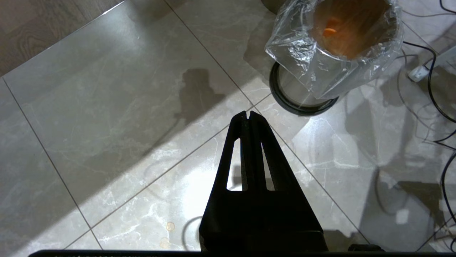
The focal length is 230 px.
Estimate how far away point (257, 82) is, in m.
0.76
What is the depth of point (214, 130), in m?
0.73
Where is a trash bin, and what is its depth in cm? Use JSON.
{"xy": [335, 44], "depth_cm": 65.2}
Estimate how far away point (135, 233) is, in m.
0.66
